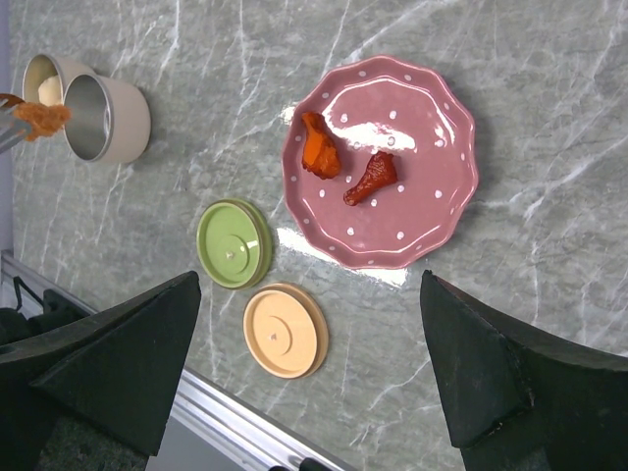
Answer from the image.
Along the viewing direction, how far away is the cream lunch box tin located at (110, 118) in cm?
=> 47.8 cm
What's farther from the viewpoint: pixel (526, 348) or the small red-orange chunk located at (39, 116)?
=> the small red-orange chunk located at (39, 116)
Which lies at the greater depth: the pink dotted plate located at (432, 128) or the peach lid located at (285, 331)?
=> the peach lid
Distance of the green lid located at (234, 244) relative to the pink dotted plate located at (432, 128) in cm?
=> 26.4 cm
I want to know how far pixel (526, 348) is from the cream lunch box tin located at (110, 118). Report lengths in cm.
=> 53.1 cm
